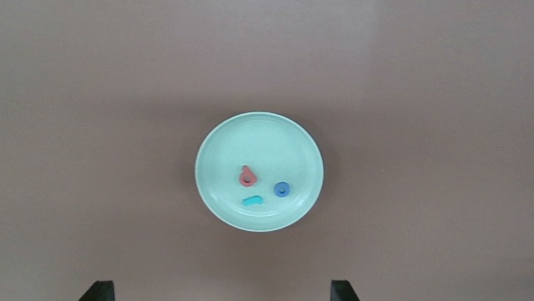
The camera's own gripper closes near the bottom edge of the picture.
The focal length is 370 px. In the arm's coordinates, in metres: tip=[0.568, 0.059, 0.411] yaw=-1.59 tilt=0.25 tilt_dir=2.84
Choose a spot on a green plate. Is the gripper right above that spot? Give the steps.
Green plate: pixel (225, 146)
Where the gripper would land: (258, 103)
Error right in the picture ~ -0.053 m
Error up in the picture ~ -0.067 m
Picture right, in the arm's axes = (cos(yaw), sin(yaw)) = (cos(-1.59), sin(-1.59)) = (-0.019, -1.000)
Picture up, in the arm's axes = (-sin(yaw), cos(yaw)) = (1.000, -0.019)
Move = error right * picture right + error up * picture up = -0.053 * (-0.019, -1.000) + (-0.067) * (1.000, -0.019) = (-0.066, 0.054) m
New position = tip + move = (0.568, 0.059) + (-0.066, 0.054) = (0.502, 0.113) m
Length of the move = sqrt((-0.066)**2 + 0.054**2) = 0.085 m
Lined up (within 0.02 m)? 0.085 >= 0.02, so no
